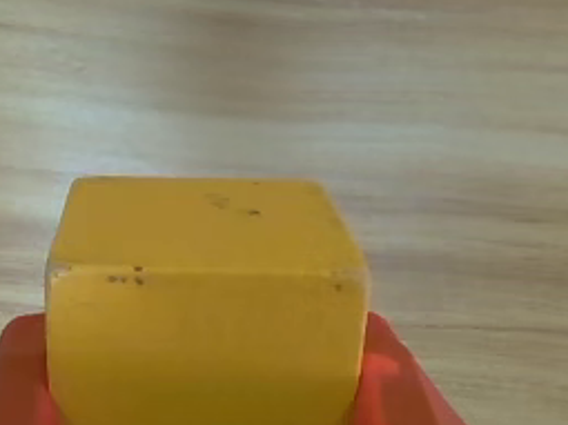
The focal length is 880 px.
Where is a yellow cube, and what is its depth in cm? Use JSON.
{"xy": [206, 299], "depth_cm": 11.1}
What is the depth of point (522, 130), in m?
0.26
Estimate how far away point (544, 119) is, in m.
0.26
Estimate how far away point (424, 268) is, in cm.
27.9
